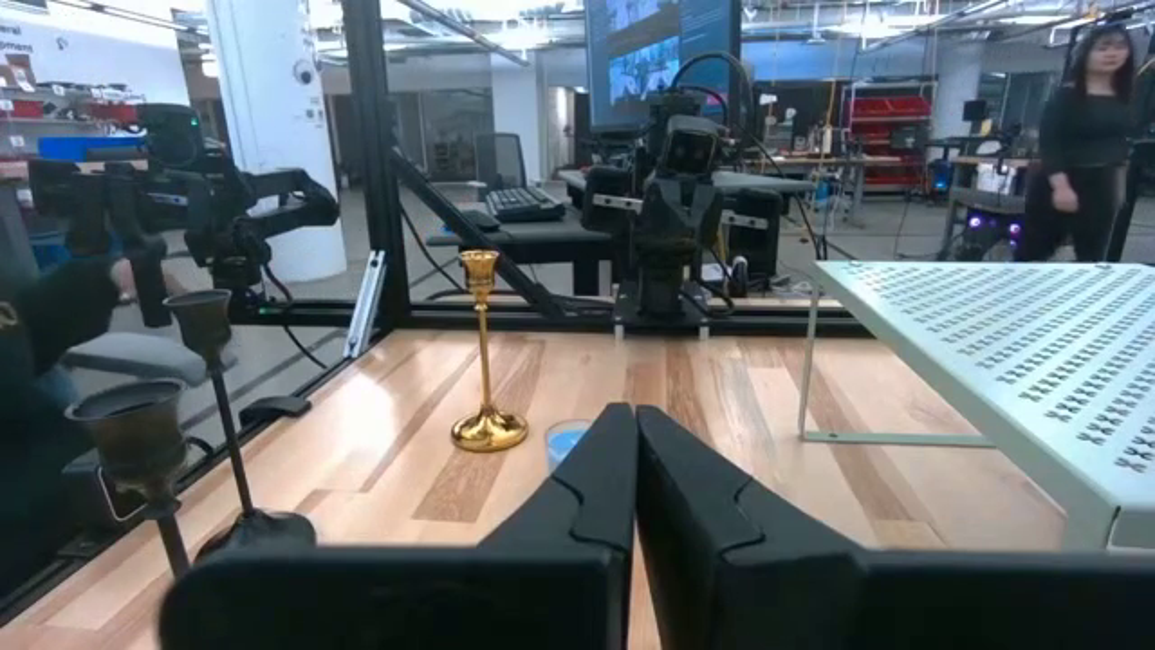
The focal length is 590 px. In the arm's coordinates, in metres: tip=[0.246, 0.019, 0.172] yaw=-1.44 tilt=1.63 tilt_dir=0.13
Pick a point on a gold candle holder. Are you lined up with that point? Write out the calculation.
Gold candle holder: pixel (488, 432)
Where the gripper would land if lowered straight down: below the picture
Gap right in the picture ~ -0.094 m
Gap up in the picture ~ 0.346 m
Picture right, in the arm's axes = (cos(yaw), sin(yaw)) = (cos(-1.44), sin(-1.44)) = (0.130, -0.991)
Picture up, in the arm's axes = (-sin(yaw), cos(yaw)) = (0.991, 0.130)
Move = gap right * picture right + gap up * picture up = -0.094 * (0.130, -0.991) + 0.346 * (0.991, 0.130) = (0.331, 0.138) m
Goal = tip + move = (0.246, 0.019) + (0.331, 0.138) = (0.577, 0.157) m
Length of the move = sqrt(0.331**2 + 0.138**2) = 0.359 m
Lined up (within 0.02 m)? 0.359 >= 0.02, so no
